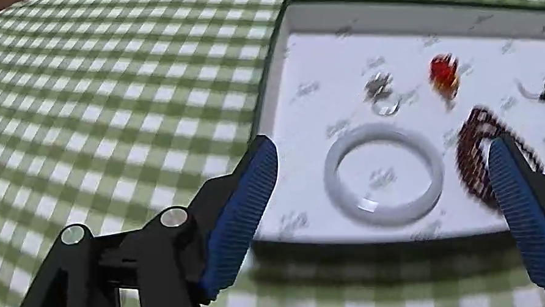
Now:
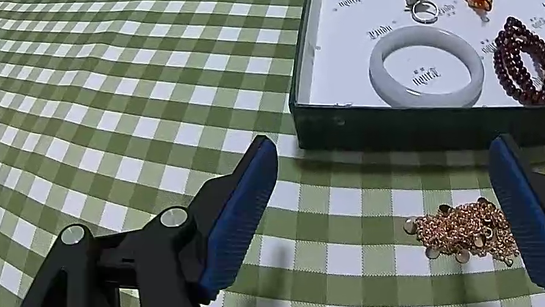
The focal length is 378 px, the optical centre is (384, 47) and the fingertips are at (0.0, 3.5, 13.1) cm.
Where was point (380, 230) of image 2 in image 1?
out of view
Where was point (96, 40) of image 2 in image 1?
[76, 98]
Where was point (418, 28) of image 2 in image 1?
[377, 124]
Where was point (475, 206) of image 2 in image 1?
out of view
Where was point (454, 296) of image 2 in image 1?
out of view
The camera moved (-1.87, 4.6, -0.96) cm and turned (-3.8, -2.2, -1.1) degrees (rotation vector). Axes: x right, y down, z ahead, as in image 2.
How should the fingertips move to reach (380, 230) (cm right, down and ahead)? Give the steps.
Same point in image 1: out of view, so can't triangulate
Depth: about 15.2 cm
Right of the camera: about -0.2 cm
Down from the camera: about 8.0 cm
Offset = (right, down, depth) - fingertips = (-0.2, 8.0, 15.2) - (0.0, 3.5, 13.1) = (-0.2, 4.5, 2.1) cm
Between the fingers? no
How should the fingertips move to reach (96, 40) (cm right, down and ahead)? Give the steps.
Same point in image 1: (76, 98)
Lens distortion: too large to triangulate
Depth: about 22.5 cm
Right of the camera: about -21.9 cm
Down from the camera: about -0.5 cm
Offset = (right, down, depth) - fingertips = (-21.9, -0.5, 22.5) - (0.0, 3.5, 13.1) = (-21.9, -4.0, 9.4) cm
Between the fingers? no
